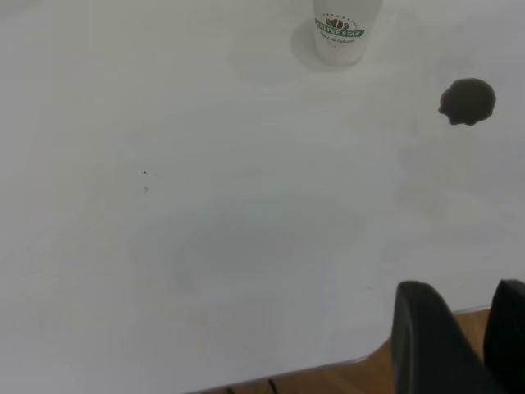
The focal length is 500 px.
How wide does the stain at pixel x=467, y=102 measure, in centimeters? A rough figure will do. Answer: 6 cm
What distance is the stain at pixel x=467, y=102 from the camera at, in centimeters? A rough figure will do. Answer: 57 cm
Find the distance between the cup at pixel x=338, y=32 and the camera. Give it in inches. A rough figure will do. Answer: 22 in
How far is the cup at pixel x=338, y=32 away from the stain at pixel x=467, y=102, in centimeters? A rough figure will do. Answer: 17 cm
